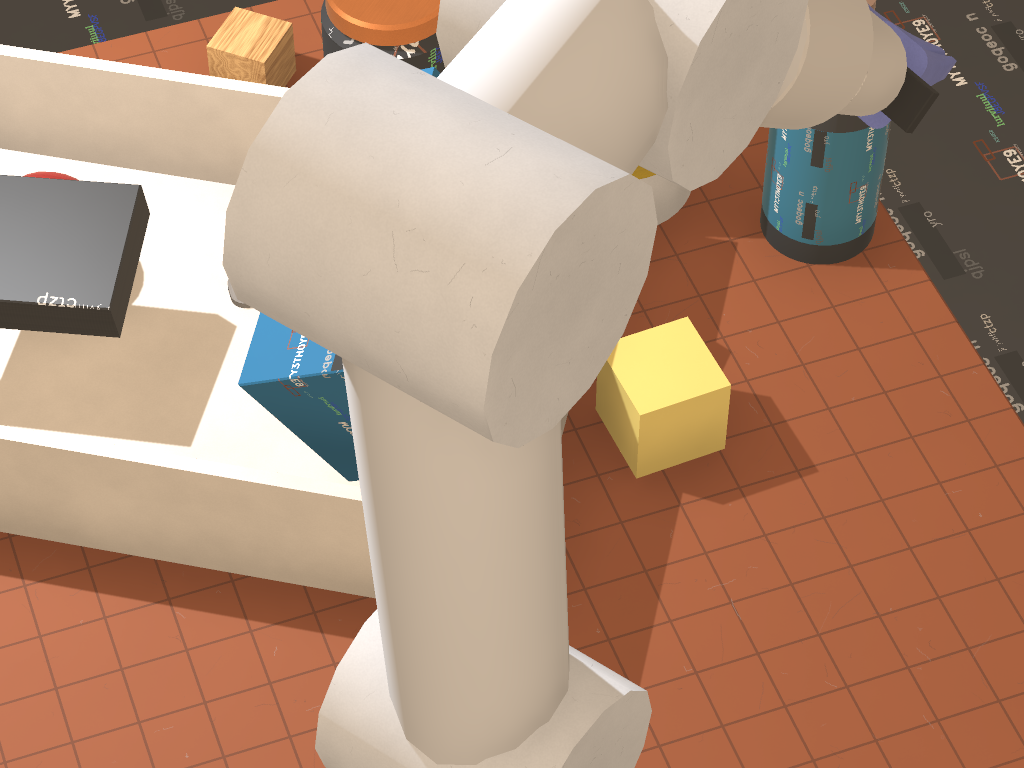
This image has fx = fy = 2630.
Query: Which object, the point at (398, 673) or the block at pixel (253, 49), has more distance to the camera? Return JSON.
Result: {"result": "block at pixel (253, 49)"}
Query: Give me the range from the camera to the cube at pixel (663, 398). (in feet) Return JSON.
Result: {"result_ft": 4.2}
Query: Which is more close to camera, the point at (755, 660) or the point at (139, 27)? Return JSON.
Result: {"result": "point at (755, 660)"}
